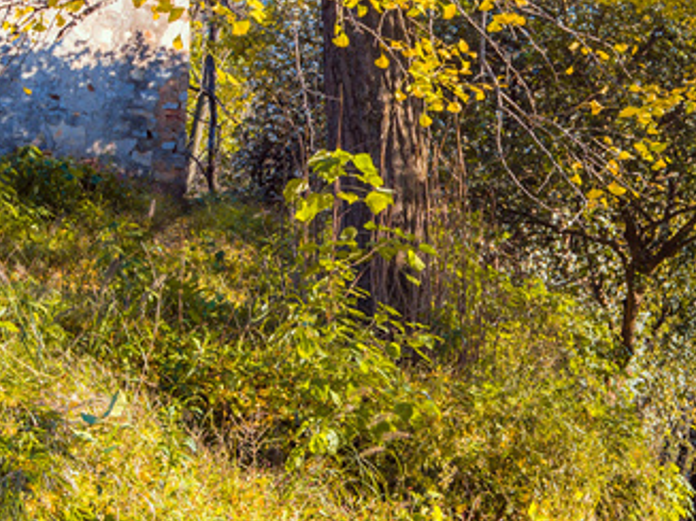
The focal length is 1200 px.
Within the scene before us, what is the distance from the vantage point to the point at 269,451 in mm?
6504

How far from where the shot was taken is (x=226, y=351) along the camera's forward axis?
21.9 feet

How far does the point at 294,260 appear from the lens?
774 centimetres

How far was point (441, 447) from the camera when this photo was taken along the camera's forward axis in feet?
22.0

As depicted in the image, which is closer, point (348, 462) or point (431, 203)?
point (348, 462)

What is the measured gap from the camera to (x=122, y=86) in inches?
552

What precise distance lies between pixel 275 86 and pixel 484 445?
30.1ft

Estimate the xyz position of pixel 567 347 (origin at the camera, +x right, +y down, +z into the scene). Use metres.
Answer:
(1.52, 0.60, 8.19)

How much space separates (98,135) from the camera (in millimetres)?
13963

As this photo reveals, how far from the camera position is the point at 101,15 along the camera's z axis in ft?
45.7

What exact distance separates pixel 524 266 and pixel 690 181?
2515 mm

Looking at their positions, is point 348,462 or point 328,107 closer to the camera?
point 348,462

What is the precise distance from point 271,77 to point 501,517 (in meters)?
9.76

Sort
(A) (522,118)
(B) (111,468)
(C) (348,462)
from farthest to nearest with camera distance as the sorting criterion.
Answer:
(A) (522,118) → (C) (348,462) → (B) (111,468)

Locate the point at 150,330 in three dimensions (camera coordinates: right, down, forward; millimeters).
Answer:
(-1097, 398, 6901)

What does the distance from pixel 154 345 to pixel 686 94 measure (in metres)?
6.34

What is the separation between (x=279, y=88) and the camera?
14.9 metres

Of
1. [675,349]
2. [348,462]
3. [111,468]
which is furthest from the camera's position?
[675,349]

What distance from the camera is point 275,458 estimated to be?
6.50 meters

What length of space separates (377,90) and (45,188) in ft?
18.0

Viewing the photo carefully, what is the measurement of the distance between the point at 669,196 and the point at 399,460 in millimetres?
7254

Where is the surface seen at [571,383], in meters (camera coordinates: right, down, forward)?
(1.46, 0.81, 7.75)

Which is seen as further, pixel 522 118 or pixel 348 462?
pixel 522 118
